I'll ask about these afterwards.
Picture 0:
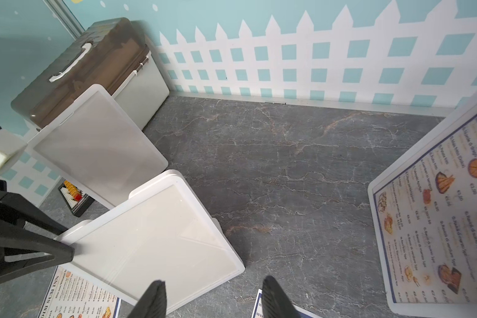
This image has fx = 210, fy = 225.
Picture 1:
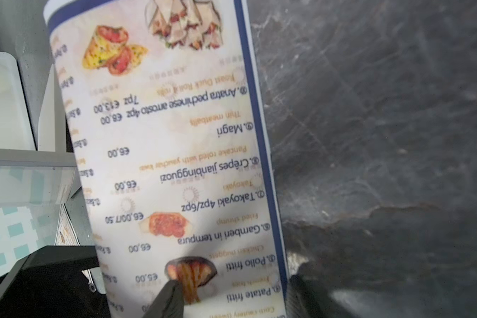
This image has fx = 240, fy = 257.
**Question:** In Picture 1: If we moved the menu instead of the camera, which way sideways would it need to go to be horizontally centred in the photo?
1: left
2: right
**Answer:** 2: right

